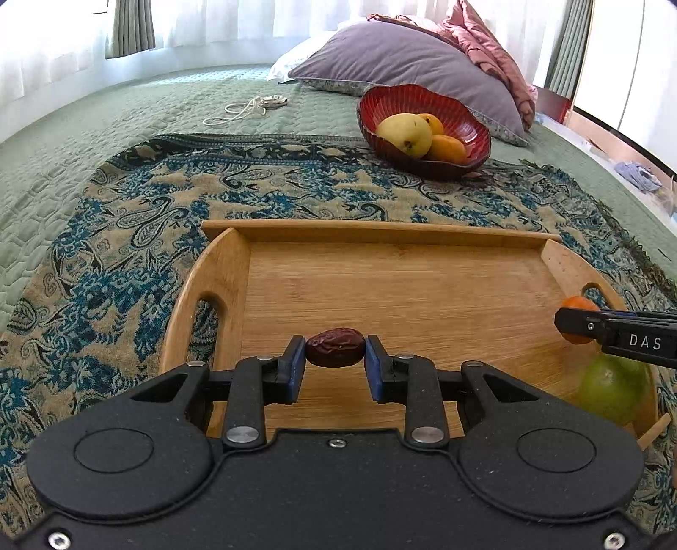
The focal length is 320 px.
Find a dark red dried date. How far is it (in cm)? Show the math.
Position in the image: (337, 346)
Edges: (335, 328), (335, 367)
Size in the image = 367 − 328 = 39 px
True size ≈ 1.8 cm
Depth = focal length × true size ÷ size in the image = 320 × 1.8 ÷ 39 = 14.8 cm
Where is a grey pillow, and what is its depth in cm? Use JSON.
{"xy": [367, 54], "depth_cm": 72.3}
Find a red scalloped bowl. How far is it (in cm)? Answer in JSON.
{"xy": [381, 102], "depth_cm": 46.2}
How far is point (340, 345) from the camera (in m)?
0.14
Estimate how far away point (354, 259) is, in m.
0.26
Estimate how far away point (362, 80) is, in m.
0.74
